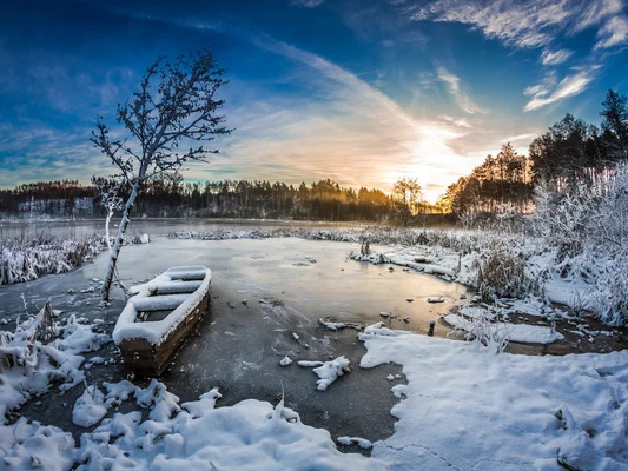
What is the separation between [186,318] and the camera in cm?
581

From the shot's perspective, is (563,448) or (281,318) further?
(281,318)

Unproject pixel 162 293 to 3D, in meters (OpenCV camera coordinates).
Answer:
(-3.60, 1.39, 7.62)

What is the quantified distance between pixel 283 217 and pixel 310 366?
217 feet

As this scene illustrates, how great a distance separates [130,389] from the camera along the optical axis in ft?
14.1

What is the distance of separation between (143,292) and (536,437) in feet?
22.7

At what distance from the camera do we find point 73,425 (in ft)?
11.9

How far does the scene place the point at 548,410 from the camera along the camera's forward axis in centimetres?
359

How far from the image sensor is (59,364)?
188 inches

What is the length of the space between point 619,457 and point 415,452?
1.85m

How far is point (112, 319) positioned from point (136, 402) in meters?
3.63

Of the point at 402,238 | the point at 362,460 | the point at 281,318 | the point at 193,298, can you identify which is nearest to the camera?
the point at 362,460

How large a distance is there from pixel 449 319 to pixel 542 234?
395 inches

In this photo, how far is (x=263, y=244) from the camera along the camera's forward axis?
22252mm

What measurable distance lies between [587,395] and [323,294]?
6344mm

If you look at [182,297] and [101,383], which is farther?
[182,297]

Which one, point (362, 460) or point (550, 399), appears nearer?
point (362, 460)

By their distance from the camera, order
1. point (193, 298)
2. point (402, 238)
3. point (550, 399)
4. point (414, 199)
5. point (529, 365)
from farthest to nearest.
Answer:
point (414, 199)
point (402, 238)
point (193, 298)
point (529, 365)
point (550, 399)

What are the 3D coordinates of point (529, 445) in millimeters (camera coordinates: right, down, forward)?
(2117, 2064, 3083)

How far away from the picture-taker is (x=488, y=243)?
44.2 ft

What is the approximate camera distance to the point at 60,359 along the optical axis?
190 inches

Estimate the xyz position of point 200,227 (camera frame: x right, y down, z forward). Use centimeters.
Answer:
(-1302, -87, 3695)

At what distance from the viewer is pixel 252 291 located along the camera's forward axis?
31.6 ft
